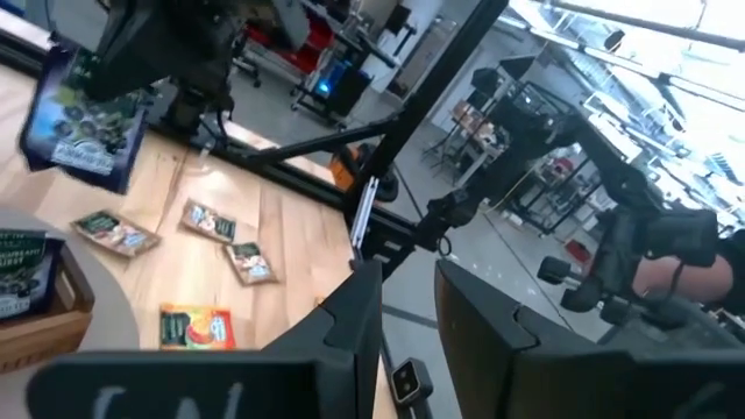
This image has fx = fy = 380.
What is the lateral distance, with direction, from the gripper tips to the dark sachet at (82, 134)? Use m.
0.180 meters left
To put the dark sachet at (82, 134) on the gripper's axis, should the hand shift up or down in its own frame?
up
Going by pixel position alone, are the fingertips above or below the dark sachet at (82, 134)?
below
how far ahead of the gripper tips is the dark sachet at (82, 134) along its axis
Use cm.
12.1 centimeters
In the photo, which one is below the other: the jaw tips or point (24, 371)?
point (24, 371)
